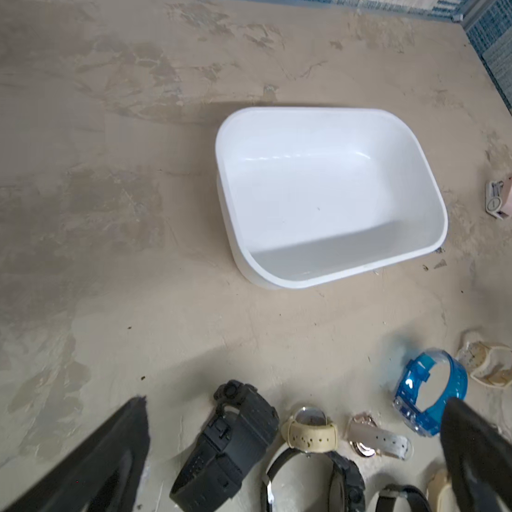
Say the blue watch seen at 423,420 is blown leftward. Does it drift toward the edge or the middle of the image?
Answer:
the middle
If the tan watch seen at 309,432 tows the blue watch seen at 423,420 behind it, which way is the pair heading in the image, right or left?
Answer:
left
